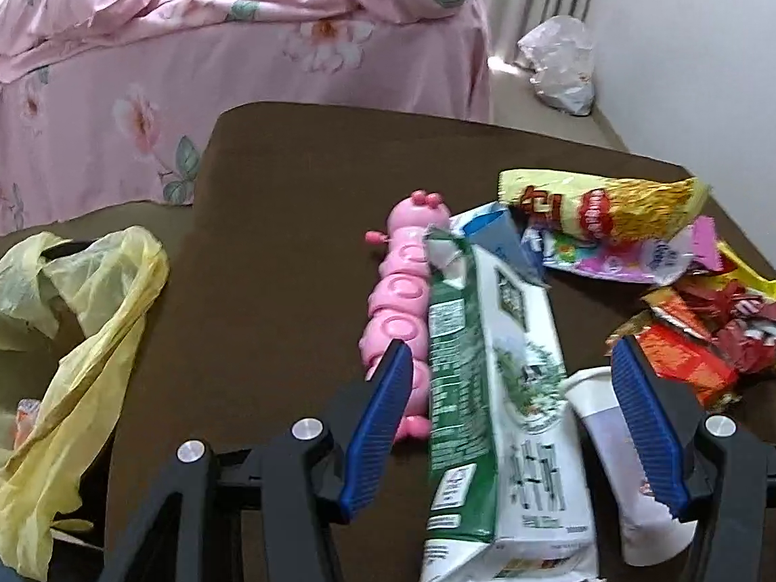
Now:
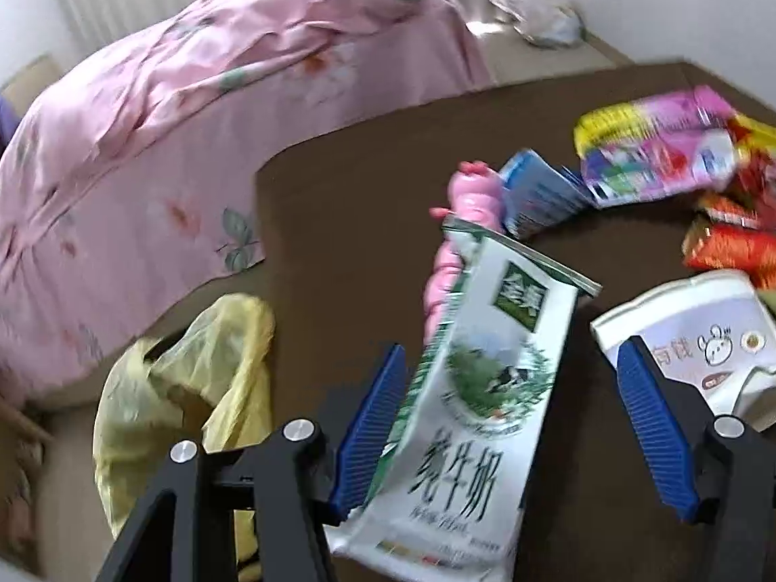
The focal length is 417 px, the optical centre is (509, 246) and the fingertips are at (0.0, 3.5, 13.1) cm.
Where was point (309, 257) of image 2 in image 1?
[232, 226]
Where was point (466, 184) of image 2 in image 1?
[412, 214]
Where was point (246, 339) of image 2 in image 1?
[134, 285]
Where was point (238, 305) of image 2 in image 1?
[140, 245]
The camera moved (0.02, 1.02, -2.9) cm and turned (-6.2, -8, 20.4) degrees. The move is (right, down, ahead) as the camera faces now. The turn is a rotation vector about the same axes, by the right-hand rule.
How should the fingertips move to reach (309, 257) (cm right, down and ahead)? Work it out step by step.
Same point in image 1: (232, 226)
Lens distortion: too large to triangulate
Estimated depth ≈ 27.0 cm
Right of the camera ≈ -14.1 cm
Down from the camera ≈ 0.7 cm
Offset = (right, down, depth) - fingertips = (-14.1, 0.7, 27.0) - (0.0, 3.5, 13.1) = (-14.1, -2.8, 13.9) cm
If I closed now, would that point be between the fingertips? no
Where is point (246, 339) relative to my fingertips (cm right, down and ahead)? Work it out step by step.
Same point in image 1: (134, 285)
Lens distortion: too large to triangulate
Estimated depth ≈ 19.8 cm
Right of the camera ≈ -14.9 cm
Down from the camera ≈ 5.3 cm
Offset = (right, down, depth) - fingertips = (-14.9, 5.3, 19.8) - (0.0, 3.5, 13.1) = (-14.9, 1.8, 6.7) cm
If I closed now, would that point be between the fingertips? no
